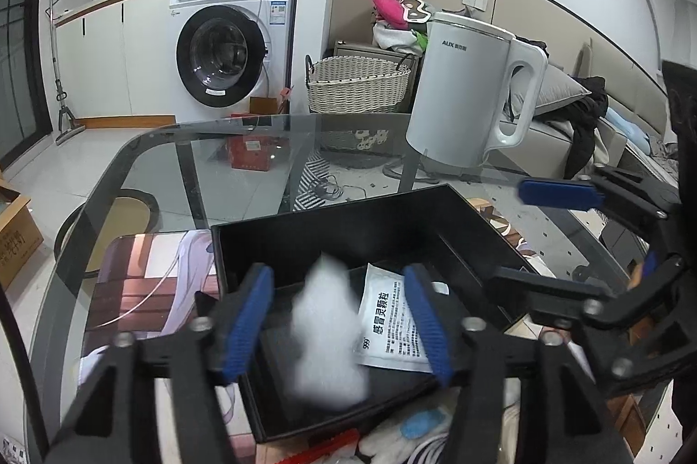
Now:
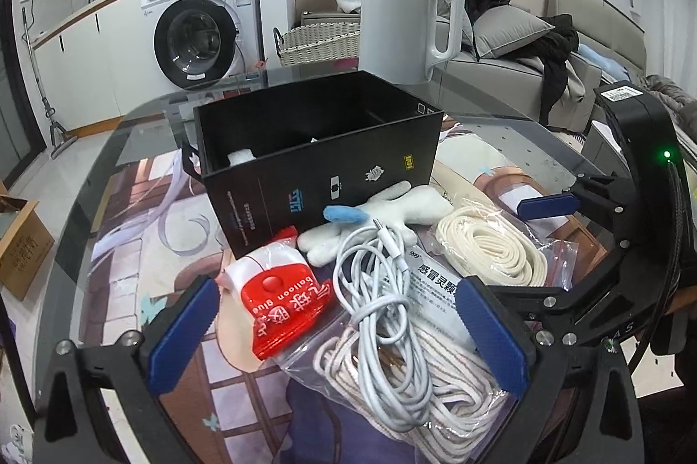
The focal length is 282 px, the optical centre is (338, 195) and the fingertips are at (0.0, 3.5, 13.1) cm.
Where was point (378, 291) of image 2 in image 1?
out of view
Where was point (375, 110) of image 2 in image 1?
[447, 236]
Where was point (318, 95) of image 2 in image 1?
[386, 213]
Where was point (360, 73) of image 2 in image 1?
[441, 191]
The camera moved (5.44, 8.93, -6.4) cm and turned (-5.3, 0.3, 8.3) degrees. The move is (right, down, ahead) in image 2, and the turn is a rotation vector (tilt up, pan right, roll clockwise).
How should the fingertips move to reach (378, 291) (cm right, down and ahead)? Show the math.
Match in image 1: out of view, so can't triangulate
Depth ≈ 13.0 cm
Right of the camera ≈ 1.9 cm
Down from the camera ≈ 4.6 cm
Offset = (right, down, depth) - fingertips = (1.9, 4.6, 13.0) - (0.0, 3.5, 13.1) = (1.9, 1.1, -0.1) cm
If I closed now, would that point be between the fingertips? maybe
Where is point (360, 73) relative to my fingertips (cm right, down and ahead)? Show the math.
Match in image 1: (441, 191)
Lens distortion: small
With the camera's turn undone = (441, 191) rotated by (5.3, -0.3, -8.3) degrees = (437, 150)
Parallax in x = 437 - 360 = 77 px
Pixels from centre = 437 - 338 = 99 px
Depth = (focal length · move right - pixels from centre · move ahead) / parallax = (282 · 5.44 - 99 · (-6.4)) / 77 = (1534.08 - (-633.6)) / 77 = 2167.68 / 77 = 28.2 cm
Right of the camera ≈ 2.3 cm
Down from the camera ≈ -13.0 cm
Offset = (right, down, depth) - fingertips = (2.3, -13.0, 28.2) - (0.0, 3.5, 13.1) = (2.3, -16.5, 15.1) cm
If I closed now, would that point be between the fingertips? no
